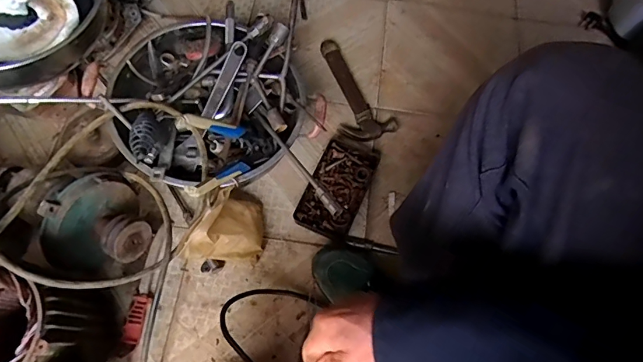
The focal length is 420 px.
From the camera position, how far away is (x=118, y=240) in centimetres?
63.4

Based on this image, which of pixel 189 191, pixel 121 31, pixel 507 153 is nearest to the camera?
pixel 507 153

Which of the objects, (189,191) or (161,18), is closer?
(189,191)

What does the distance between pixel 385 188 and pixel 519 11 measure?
0.752 m

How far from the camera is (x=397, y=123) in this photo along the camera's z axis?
0.859m

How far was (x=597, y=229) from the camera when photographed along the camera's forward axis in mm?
316

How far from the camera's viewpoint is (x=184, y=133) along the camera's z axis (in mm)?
728

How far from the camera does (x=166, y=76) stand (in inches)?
31.52

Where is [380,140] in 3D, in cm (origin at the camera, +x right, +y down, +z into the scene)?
(12.1, -8.4, 86.7)

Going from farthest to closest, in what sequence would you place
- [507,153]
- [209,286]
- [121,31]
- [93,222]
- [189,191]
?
1. [121,31]
2. [209,286]
3. [93,222]
4. [189,191]
5. [507,153]

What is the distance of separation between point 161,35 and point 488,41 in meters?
0.755

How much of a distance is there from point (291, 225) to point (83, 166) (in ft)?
1.378

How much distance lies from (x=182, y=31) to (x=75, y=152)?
303 millimetres

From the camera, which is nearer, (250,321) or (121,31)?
(250,321)

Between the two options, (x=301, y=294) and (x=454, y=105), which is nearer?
(x=301, y=294)

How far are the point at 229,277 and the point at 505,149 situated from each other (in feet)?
1.806

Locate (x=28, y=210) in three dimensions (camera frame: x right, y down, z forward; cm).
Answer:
(-47.1, 4.7, 67.3)

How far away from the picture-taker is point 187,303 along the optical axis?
0.727 m

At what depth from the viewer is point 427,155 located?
85.9 cm

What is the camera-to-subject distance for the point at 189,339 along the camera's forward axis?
2.320 ft

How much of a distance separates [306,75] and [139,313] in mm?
583

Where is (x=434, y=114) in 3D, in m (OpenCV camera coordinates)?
(0.248, -0.147, 0.922)

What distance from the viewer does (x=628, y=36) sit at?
1109 millimetres
